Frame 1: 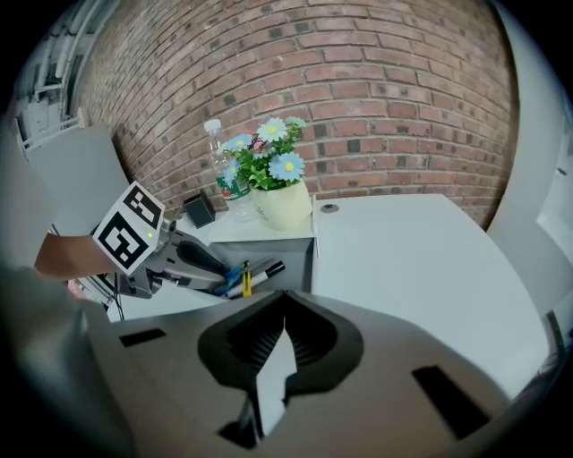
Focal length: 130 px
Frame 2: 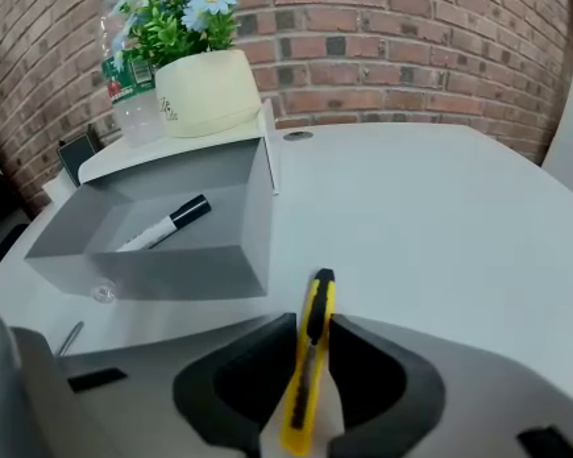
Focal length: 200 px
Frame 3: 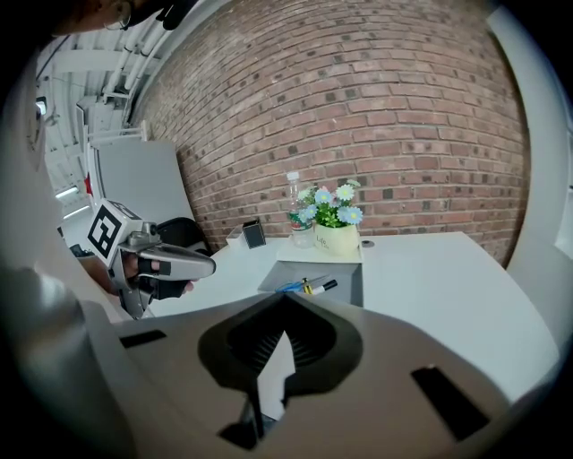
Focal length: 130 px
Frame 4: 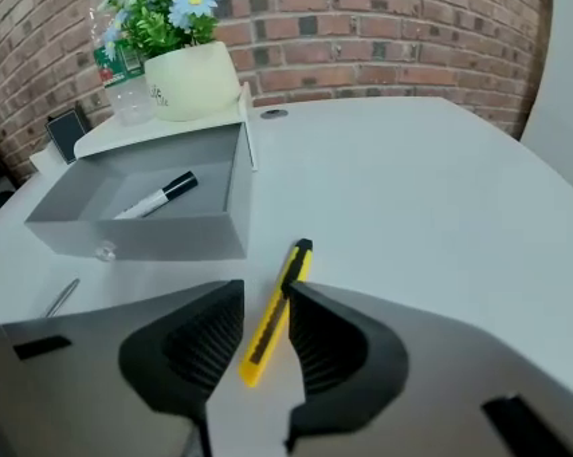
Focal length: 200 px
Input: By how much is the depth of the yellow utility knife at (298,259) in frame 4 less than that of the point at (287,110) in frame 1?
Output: 190 mm.
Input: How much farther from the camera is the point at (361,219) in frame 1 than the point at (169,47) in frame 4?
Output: 213 mm.
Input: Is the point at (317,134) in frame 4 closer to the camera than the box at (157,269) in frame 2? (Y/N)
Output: N.
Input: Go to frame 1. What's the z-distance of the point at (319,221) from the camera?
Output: 379 mm.
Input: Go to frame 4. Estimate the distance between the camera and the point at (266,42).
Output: 316 mm.
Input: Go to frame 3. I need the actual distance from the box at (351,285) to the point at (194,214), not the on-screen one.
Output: 1138 mm.
